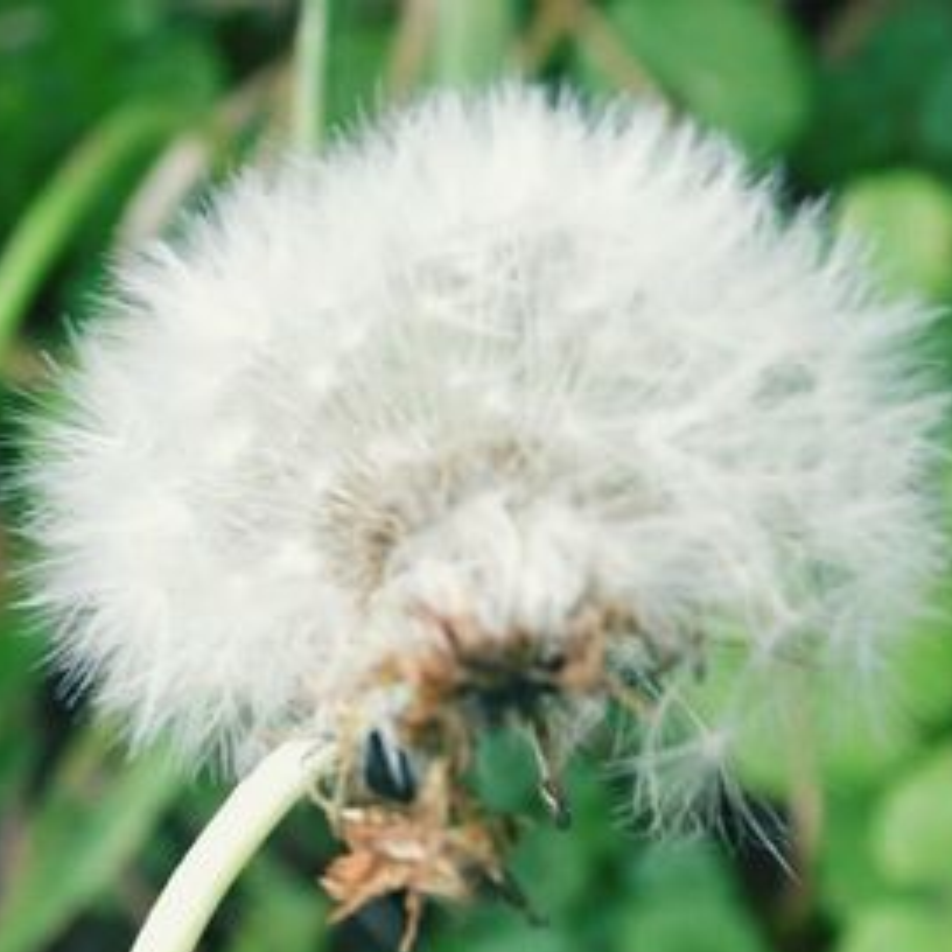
**Kindly provide the distance between the surface at (775, 446) and the dandelion seed seen at (484, 467).
A. 144 mm
B. 14 mm
C. 31 mm
D. 66 mm**
B

**How far off is the surface at (250, 421) from whoever took this picture?
A. 236 mm
B. 67 mm
C. 126 mm**
A

**The dandelion seed closer than 400 mm to the lens?
A. No
B. Yes**
B

**From this vantage point, how far off is the surface at (775, 446)?
A. 344 mm
B. 232 mm**
B

**What's the camera's distance to the surface at (544, 673)?
A. 354 mm
B. 222 mm**
B

